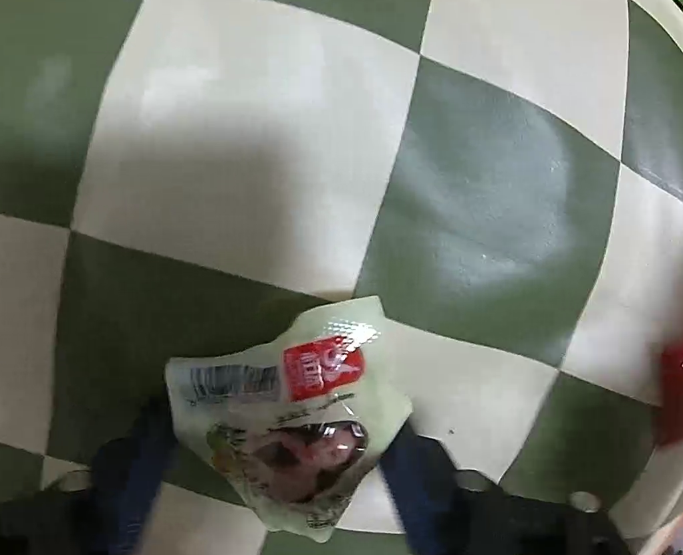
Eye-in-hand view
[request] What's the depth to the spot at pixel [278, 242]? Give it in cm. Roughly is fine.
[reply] Somewhere near 10 centimetres.
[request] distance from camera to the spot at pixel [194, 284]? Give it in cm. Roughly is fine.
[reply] Maybe 9 centimetres.
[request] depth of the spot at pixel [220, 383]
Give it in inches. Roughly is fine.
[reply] 4 inches or so.
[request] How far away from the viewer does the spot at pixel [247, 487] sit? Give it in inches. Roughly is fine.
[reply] Depth: 4 inches.
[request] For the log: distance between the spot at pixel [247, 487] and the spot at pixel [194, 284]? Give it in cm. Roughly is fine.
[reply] Around 5 centimetres, point to point.
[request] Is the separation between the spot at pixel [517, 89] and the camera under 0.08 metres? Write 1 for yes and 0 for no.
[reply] 0
